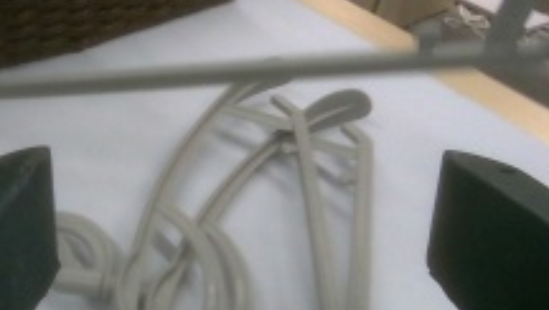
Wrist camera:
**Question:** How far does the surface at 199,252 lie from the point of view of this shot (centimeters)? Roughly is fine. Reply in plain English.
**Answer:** 29 cm, roughly.

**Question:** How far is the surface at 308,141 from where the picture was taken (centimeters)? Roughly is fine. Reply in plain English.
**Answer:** 37 cm.

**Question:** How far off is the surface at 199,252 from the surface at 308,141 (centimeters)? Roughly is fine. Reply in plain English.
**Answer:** 12 cm

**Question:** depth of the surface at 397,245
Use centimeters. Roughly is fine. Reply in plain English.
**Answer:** Looks like 34 cm.

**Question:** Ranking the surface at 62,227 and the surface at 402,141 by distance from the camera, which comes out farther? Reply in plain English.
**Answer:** I think the surface at 402,141.

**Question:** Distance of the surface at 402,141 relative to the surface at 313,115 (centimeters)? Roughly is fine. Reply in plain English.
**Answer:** Best guess: 7 cm.

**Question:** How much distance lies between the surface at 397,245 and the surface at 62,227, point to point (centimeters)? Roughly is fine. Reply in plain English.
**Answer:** Close to 19 cm.

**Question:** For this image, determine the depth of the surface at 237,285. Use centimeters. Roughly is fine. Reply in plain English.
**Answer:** Somewhere near 28 cm.

